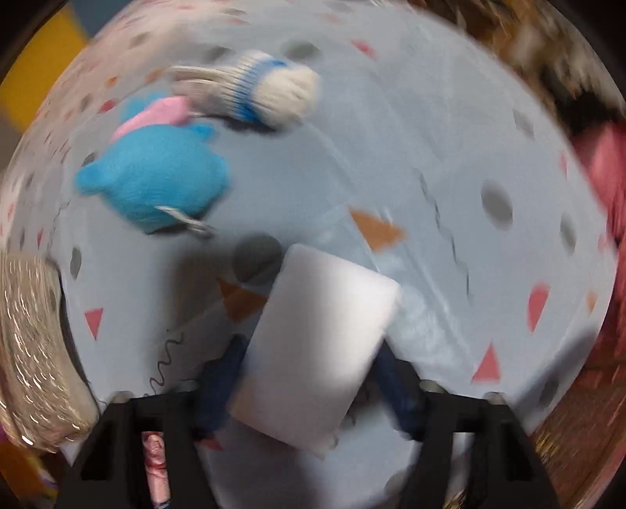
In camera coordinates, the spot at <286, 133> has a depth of 142 mm.
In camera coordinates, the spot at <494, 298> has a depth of 119 mm.
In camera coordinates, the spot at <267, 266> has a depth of 132 mm.
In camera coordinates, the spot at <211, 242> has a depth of 136 mm.
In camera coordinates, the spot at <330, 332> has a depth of 103 mm.
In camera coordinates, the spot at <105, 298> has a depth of 138 mm.
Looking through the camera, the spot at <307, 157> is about 139 mm away.
